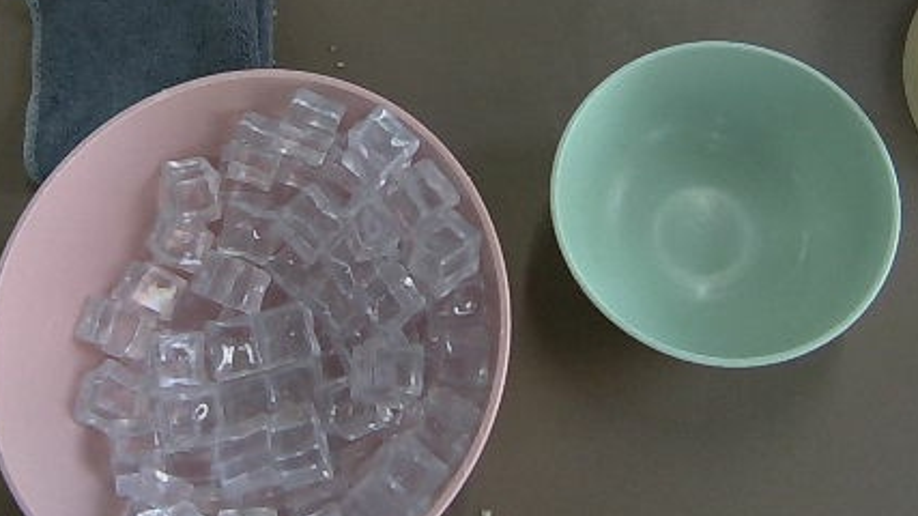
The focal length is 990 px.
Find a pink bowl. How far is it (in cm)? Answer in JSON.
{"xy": [84, 224], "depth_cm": 41.1}
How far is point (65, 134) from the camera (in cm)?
49.2
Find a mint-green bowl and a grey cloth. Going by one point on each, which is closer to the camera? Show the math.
Mint-green bowl: pixel (725, 188), depth: about 44.0 cm
Grey cloth: pixel (132, 20), depth: about 51.2 cm
Compare the depths: 44.0 < 51.2
Closer to the camera: mint-green bowl
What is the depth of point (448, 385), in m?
0.366
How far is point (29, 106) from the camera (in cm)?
50.6
